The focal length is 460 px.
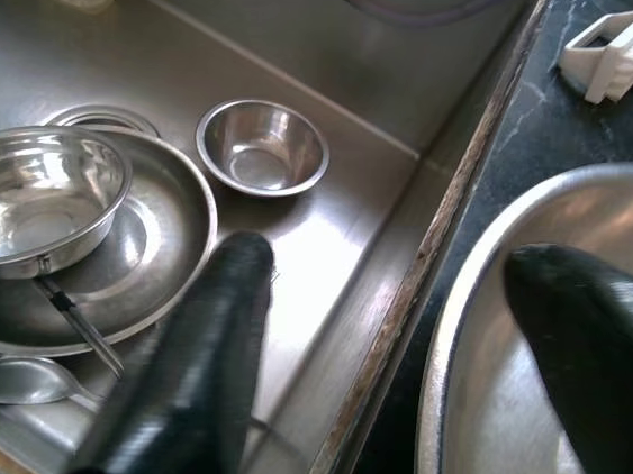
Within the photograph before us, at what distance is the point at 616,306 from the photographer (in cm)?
6.8

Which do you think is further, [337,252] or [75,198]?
[337,252]

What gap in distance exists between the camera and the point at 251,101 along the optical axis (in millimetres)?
427

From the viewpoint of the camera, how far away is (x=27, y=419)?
267 millimetres

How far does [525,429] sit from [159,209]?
0.31 metres

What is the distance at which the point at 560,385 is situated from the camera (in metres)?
0.08

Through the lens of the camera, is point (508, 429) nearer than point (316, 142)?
Yes

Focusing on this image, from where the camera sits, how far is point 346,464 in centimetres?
9.9

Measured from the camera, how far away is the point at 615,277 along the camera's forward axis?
73mm

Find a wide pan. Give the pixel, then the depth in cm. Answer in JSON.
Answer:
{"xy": [160, 255], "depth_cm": 34.4}

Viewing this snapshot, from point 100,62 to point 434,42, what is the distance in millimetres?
325

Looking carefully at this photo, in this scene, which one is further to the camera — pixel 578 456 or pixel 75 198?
pixel 75 198

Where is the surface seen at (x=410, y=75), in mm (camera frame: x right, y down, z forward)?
(91, -157, 432)

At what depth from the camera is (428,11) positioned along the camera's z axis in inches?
15.12

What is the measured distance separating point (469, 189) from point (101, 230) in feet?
0.83

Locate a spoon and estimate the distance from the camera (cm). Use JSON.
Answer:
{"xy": [8, 380], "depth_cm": 27.0}

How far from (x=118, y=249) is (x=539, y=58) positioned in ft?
1.00

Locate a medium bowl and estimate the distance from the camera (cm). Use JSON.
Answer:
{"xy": [37, 199], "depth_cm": 34.1}

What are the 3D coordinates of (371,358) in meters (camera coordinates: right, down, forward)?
(0.015, 0.033, 0.121)

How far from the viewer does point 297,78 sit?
492 mm
